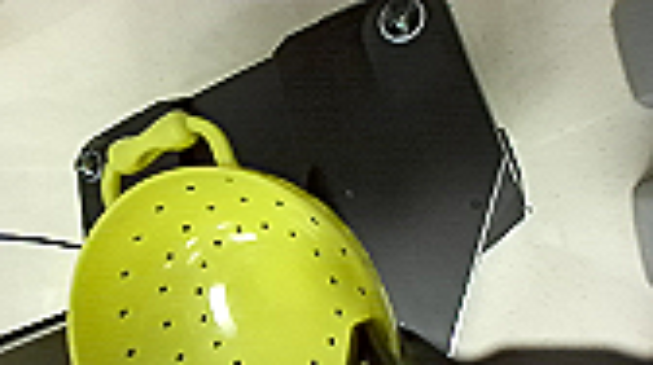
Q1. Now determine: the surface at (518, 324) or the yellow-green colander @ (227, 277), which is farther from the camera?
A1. surface at (518, 324)

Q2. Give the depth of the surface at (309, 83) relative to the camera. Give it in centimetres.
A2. 45.2

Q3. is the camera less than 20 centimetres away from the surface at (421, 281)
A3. No.

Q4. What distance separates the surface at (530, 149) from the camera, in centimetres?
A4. 62.9

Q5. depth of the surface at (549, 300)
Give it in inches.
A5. 24.5

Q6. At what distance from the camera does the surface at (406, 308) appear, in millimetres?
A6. 381

